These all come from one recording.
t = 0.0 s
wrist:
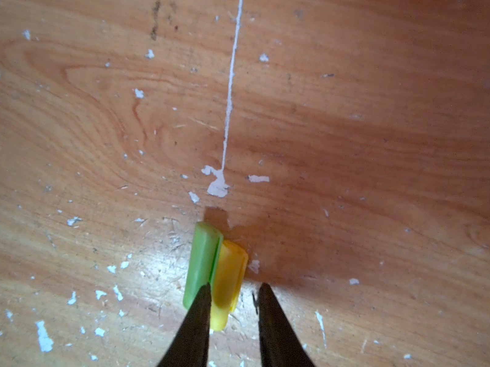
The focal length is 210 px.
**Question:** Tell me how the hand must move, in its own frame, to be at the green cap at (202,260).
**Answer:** 0.6 in to the left; 0.4 in up; 0.4 in forward.

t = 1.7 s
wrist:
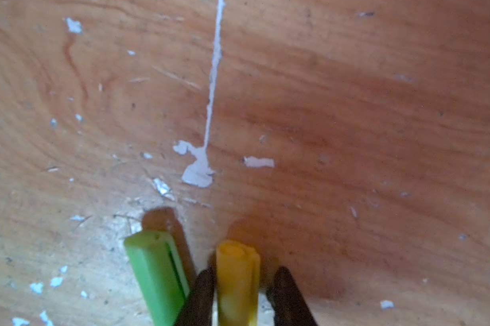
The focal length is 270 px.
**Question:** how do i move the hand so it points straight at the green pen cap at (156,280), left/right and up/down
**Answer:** 1.1 in to the left; 0.3 in up.

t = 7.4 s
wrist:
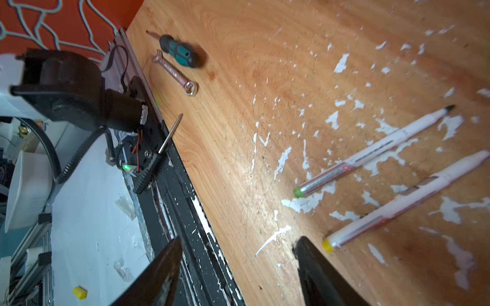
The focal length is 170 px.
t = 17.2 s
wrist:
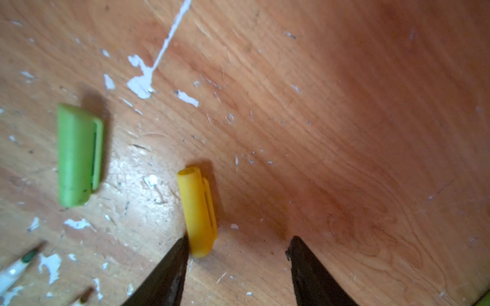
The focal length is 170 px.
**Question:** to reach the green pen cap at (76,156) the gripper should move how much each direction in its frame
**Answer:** 2.7 in to the left; 2.0 in up; 0.1 in forward.

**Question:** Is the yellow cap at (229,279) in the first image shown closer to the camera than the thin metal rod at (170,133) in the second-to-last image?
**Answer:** Yes.

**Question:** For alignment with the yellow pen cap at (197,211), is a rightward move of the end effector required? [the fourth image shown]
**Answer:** No.

